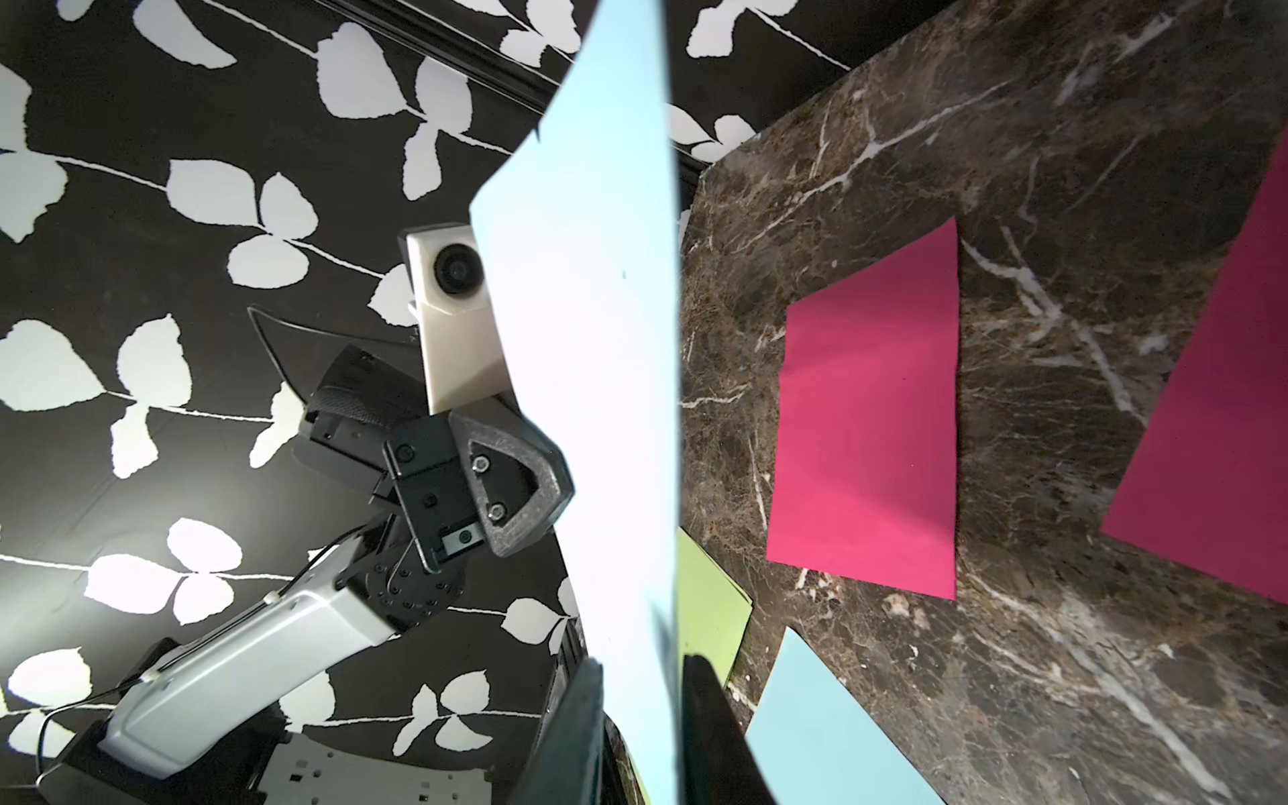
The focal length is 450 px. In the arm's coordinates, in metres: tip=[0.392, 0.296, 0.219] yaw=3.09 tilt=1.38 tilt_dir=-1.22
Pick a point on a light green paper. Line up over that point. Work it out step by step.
Light green paper: at (713, 608)
Spot straight below the gripper: (1136, 728)
Gap right in the picture ≈ -0.257 m
Gap up in the picture ≈ 0.105 m
Picture right, in the arm's axes = (cos(yaw), sin(yaw)) = (cos(3.09), sin(3.09)) = (-0.999, 0.052)
Picture up, in the arm's axes = (-sin(yaw), cos(yaw)) = (-0.052, -0.999)
Move = gap right × picture right + gap up × picture up = -0.257 × (-0.999, 0.052) + 0.105 × (-0.052, -0.999) = (0.251, -0.118) m
Goal = tip + move = (0.392, 0.296) + (0.251, -0.118) = (0.643, 0.178) m
Distance to move = √(0.251² + (-0.118)²) = 0.277 m
Lined up already (within 0.02 m)? 0.277 ≥ 0.02, so no
